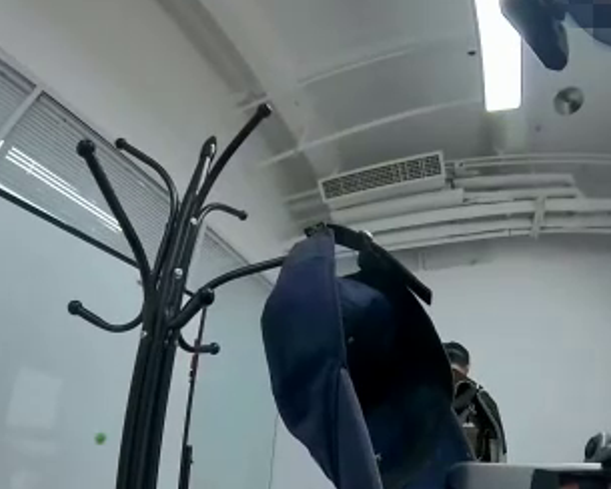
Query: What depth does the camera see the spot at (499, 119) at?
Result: Around 1.87 m.
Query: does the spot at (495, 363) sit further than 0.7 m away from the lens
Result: yes
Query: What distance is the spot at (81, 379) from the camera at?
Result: The camera is 0.59 m from the spot at (81, 379).
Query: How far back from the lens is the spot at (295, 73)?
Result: Roughly 1.93 m from the viewpoint.
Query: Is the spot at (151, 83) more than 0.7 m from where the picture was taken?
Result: yes
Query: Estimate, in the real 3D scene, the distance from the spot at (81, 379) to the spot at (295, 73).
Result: Just about 1.99 m.
